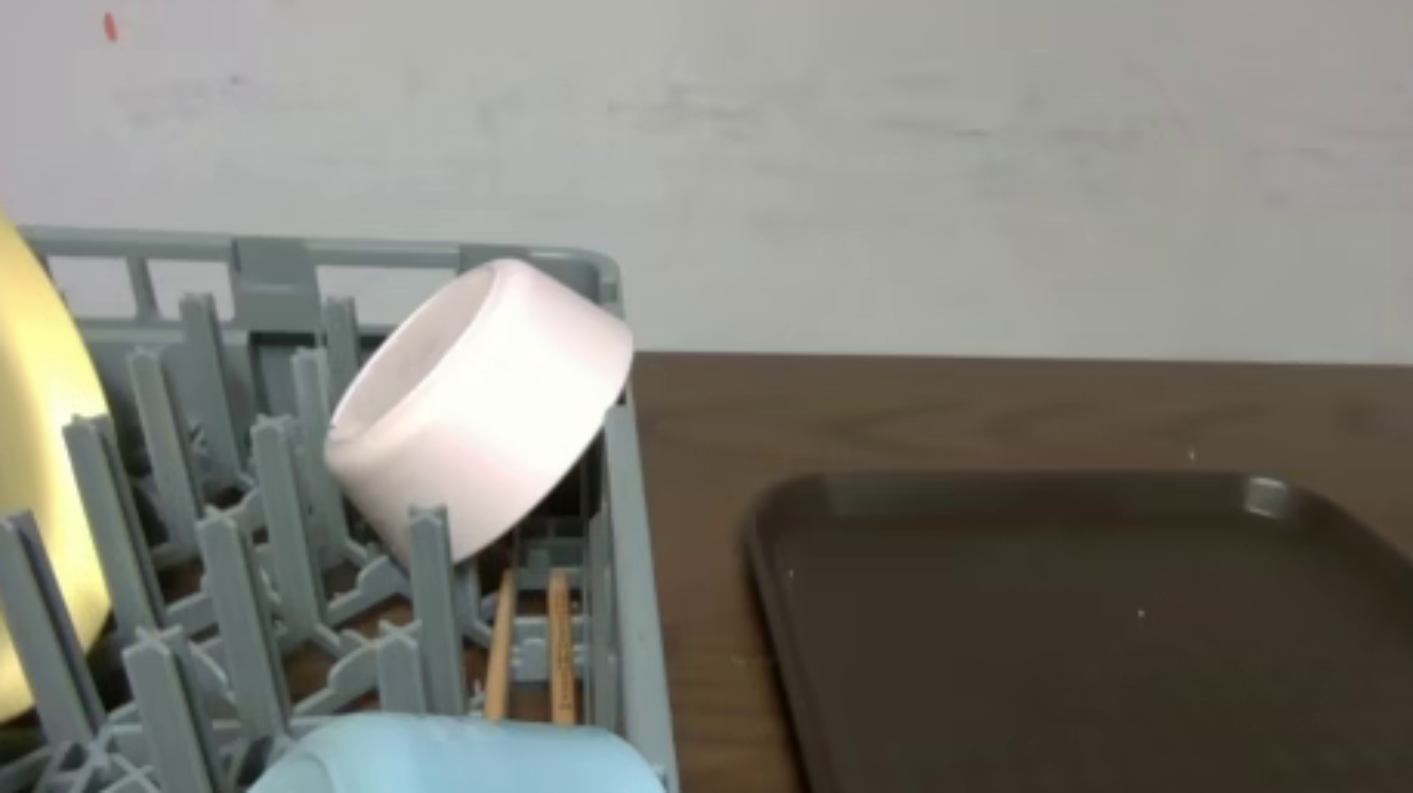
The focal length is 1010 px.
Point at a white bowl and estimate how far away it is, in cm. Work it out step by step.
Location: (479, 399)
Endpoints: (366, 517), (584, 299)
Span in the image = √((584 - 366)² + (517 - 299)²) = 308 px
Real span ≈ 10.3 cm
Distance from the camera = focal length · real span / span in the image = 1010 · 10.3 / 308 = 33.8 cm
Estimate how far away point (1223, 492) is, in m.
0.502
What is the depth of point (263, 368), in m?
0.452
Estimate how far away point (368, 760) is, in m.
0.157
